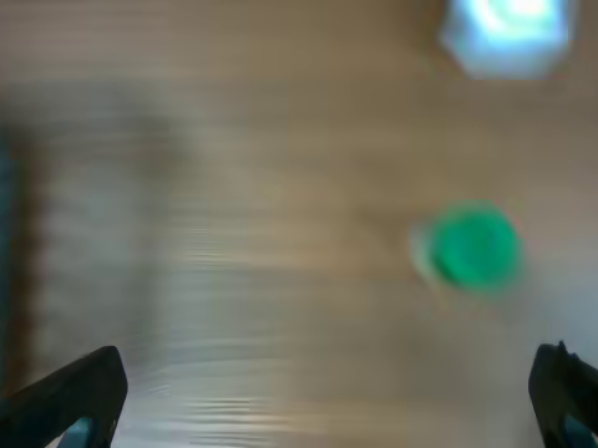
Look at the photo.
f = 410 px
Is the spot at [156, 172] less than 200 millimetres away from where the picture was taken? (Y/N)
N
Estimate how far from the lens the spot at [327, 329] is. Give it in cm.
37.9 centimetres
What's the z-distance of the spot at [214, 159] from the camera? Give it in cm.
40.3 centimetres
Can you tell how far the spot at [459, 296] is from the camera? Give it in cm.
38.0 centimetres
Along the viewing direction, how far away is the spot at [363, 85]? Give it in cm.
41.0 centimetres
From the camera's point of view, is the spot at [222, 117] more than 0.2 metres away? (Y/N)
Y
